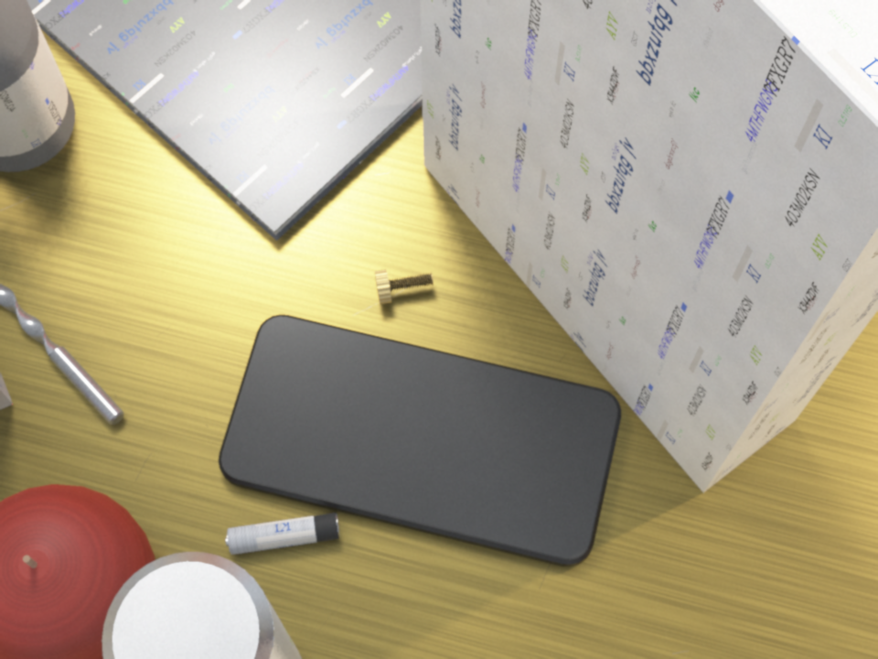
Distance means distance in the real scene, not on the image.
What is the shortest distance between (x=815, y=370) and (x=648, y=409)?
96 mm

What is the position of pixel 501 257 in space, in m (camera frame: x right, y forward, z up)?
(0.027, 0.651, 0.031)

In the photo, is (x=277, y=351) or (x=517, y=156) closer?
(x=517, y=156)

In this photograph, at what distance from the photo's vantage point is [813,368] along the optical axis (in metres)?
0.52

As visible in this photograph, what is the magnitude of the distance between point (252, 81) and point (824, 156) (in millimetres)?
355

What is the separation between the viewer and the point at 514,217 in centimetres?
60.3

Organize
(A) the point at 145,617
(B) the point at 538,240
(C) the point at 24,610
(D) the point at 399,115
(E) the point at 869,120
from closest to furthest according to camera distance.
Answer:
(E) the point at 869,120
(A) the point at 145,617
(C) the point at 24,610
(B) the point at 538,240
(D) the point at 399,115

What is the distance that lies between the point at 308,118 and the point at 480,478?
0.18 metres

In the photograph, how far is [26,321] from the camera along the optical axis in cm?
63.4

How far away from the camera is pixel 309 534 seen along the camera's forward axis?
59.8cm

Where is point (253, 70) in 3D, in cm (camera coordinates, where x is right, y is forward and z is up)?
(-8.3, 67.2, 11.6)

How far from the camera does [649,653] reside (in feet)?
1.94

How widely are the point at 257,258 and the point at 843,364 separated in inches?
10.00

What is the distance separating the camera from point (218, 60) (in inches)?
26.51

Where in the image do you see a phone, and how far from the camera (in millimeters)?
(422, 439), 613 millimeters

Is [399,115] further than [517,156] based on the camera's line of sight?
Yes

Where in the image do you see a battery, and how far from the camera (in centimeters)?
[283, 534], 59.8 centimeters

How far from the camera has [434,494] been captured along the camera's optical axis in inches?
23.83

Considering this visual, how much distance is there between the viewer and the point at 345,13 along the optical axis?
682 millimetres
